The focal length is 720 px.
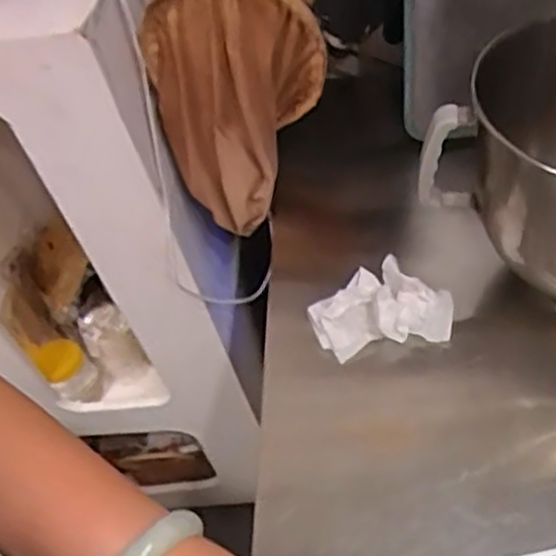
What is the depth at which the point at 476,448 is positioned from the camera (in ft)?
4.039

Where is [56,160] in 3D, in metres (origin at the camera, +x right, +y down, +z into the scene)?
(-0.223, -0.124, 0.786)

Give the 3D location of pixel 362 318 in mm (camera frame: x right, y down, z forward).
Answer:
(80, 37, 661)

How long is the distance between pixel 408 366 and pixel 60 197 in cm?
65.9

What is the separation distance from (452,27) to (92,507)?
546mm

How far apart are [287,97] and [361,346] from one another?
0.323 m

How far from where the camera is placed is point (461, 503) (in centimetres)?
127.6

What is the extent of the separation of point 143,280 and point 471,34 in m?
0.495

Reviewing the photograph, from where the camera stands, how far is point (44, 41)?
68.7 cm

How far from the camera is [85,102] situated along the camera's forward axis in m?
0.729

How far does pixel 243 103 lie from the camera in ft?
2.526

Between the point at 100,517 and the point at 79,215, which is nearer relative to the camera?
the point at 100,517

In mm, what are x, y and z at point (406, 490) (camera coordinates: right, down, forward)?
(240, 386, 1322)

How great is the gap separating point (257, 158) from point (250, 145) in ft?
0.051

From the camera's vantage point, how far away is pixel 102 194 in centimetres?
81.3

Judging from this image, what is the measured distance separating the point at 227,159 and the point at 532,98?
0.333 metres

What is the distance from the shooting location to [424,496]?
4.291 ft

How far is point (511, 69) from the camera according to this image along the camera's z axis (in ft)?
2.093

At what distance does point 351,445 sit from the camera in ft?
4.441
